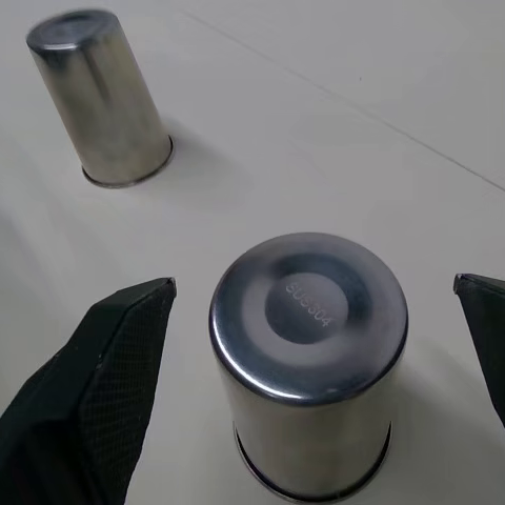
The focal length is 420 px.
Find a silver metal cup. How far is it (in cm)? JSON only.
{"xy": [80, 47], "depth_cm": 20.4}
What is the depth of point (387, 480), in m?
0.13
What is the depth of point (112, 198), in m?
0.25
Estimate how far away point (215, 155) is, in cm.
26.6
